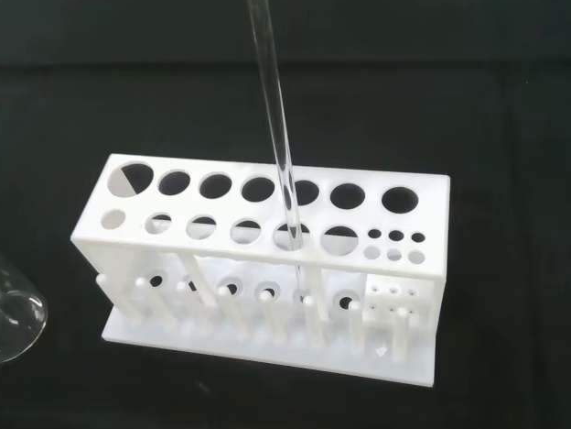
Input: What distance separates the surface at 313,356 from the camera? Round it.
Output: 37 centimetres
Input: At what distance from the camera does the surface at 117,319 appear? Round it.
Output: 41 centimetres
Input: Check whether the distance from the camera to the surface at 261,67 is below 16 centimetres. True or false?
Output: False
Input: the camera and the surface at 286,304 less than 20 centimetres apart? True or false?
Output: False
Input: What's the distance from my viewpoint to the surface at 247,165? Round it.
Output: 36 centimetres
